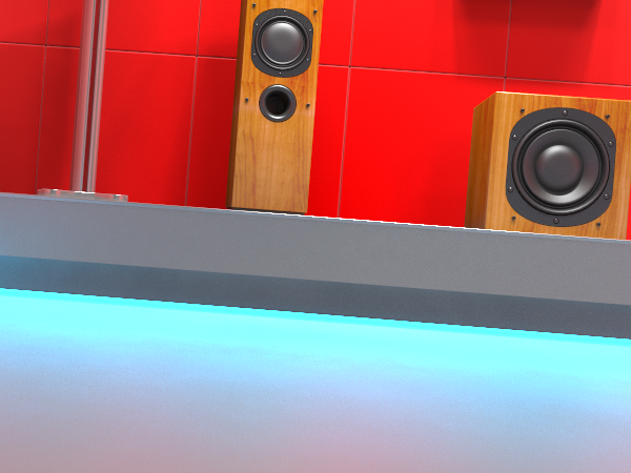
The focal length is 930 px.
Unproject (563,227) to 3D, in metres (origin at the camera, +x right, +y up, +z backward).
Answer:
(0.63, 0.02, -2.42)

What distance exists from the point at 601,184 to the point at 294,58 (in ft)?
2.81

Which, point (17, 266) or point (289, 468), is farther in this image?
point (17, 266)

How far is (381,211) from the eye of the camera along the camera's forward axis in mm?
3031

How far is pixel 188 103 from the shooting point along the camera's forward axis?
3029 mm

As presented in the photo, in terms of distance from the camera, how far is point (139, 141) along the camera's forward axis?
3.03 m

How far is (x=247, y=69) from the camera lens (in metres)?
2.46

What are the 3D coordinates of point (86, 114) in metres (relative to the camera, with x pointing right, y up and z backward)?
(-0.62, 0.33, -2.52)

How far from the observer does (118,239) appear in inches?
88.4

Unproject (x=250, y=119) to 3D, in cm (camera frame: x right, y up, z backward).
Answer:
(-17, 31, -247)

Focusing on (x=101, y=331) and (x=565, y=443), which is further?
(x=101, y=331)

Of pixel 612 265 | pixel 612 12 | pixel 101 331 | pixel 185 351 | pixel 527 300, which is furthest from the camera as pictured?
pixel 612 12

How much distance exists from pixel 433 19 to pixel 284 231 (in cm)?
113

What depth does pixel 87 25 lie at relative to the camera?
8.26ft

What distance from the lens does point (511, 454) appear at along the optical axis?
1.03 meters

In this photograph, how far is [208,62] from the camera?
3028mm

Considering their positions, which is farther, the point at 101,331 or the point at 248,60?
the point at 248,60

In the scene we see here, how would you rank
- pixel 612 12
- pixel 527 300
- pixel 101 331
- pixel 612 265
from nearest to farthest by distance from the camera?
pixel 101 331 < pixel 612 265 < pixel 527 300 < pixel 612 12

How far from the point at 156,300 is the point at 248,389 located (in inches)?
47.4

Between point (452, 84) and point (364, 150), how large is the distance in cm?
35

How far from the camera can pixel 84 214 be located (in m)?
2.24

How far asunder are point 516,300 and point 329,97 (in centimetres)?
97

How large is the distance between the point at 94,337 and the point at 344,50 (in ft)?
5.39
